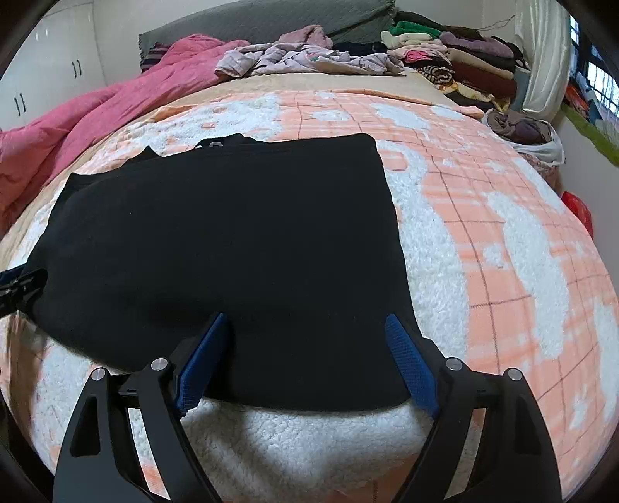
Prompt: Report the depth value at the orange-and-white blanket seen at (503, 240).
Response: 0.152 meters

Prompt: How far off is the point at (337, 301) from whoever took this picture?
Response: 0.118 meters

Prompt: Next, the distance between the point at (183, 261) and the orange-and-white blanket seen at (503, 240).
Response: 0.246 meters

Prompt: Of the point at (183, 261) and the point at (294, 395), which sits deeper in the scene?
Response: The point at (183, 261)

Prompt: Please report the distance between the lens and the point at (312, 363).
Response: 0.102 meters

